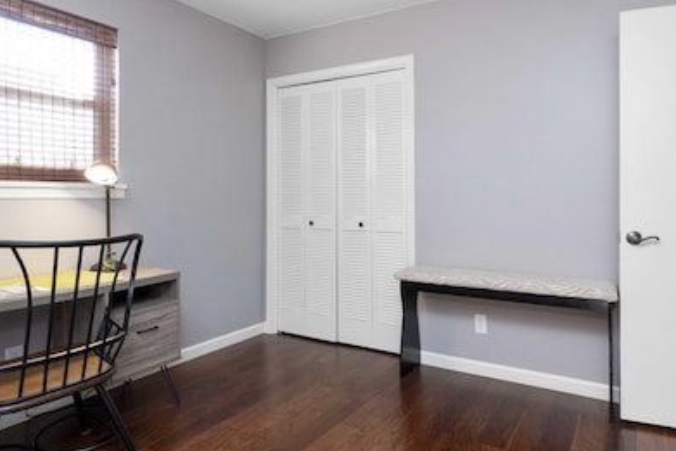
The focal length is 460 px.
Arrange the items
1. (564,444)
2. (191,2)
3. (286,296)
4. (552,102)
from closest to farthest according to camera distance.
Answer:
(564,444)
(552,102)
(191,2)
(286,296)

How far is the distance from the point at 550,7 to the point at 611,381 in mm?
2097

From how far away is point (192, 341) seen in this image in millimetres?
3296

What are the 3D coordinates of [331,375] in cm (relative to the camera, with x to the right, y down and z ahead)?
(-3, 95, 291)

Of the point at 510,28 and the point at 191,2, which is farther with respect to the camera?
the point at 191,2

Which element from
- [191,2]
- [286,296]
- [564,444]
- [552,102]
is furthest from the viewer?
[286,296]

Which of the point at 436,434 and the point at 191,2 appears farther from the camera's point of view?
the point at 191,2

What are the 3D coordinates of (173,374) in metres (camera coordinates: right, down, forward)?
(-1.02, 0.94, 3.05)

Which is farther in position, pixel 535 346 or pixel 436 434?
pixel 535 346

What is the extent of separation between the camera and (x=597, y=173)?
2.39 metres

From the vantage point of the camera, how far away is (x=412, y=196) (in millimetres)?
3075

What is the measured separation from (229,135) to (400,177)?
1.34 meters

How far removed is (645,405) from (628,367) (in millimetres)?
190

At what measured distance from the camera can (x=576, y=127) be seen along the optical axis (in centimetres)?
245

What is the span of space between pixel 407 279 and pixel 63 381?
1.73 metres

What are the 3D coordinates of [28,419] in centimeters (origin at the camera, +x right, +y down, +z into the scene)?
(-154, 97, 250)

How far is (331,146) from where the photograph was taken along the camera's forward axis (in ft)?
11.4

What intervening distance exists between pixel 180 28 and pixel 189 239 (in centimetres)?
142

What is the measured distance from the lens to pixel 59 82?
8.55 feet

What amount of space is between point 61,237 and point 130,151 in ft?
2.07

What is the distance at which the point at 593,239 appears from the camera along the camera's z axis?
2422mm

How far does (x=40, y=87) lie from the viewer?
2539mm

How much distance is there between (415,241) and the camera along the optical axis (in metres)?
3.08
